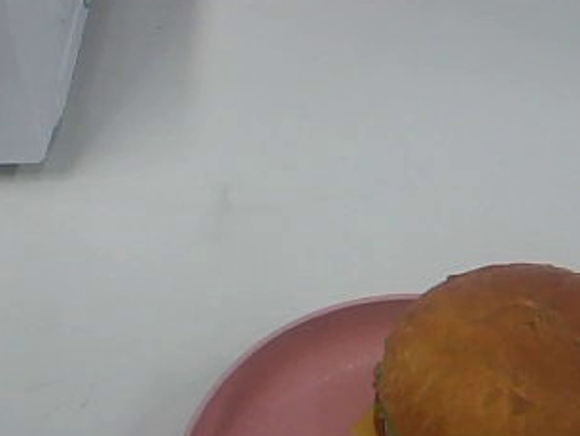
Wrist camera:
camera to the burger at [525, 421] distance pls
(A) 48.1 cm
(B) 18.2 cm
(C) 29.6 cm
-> (C) 29.6 cm
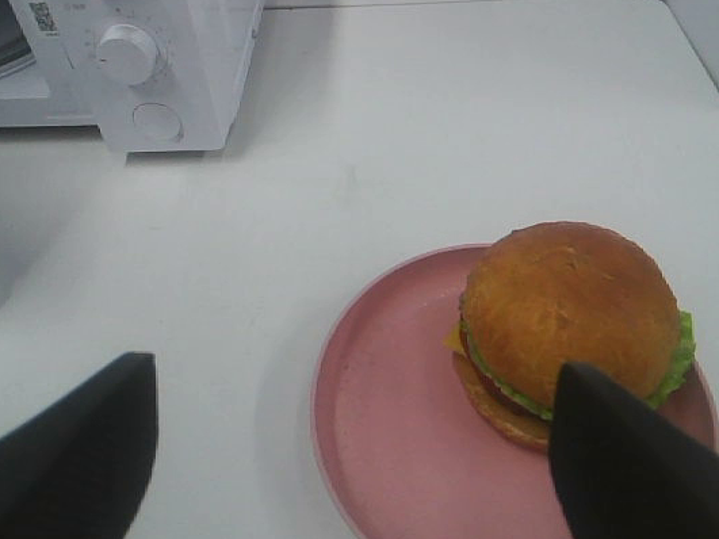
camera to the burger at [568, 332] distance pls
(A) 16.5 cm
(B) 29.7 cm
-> (B) 29.7 cm
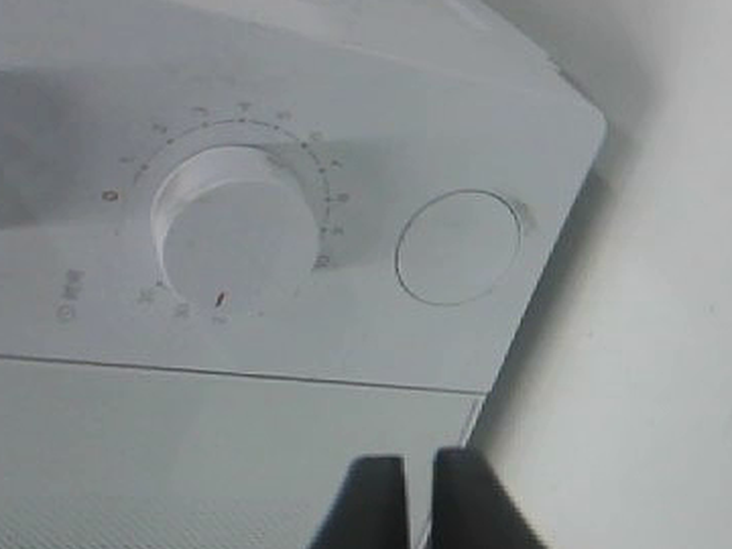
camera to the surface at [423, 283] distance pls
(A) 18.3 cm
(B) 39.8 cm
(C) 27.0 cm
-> (C) 27.0 cm
